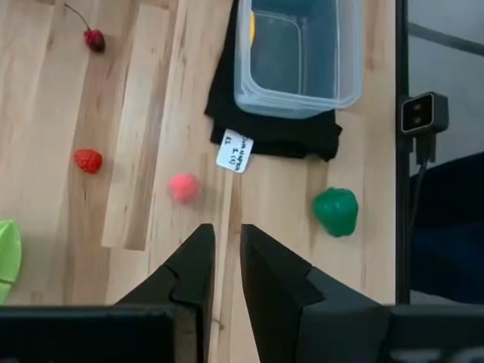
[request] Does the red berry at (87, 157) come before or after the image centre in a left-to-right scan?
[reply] before
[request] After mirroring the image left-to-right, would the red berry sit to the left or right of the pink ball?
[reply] right
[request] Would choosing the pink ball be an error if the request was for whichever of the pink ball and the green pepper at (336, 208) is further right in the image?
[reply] yes
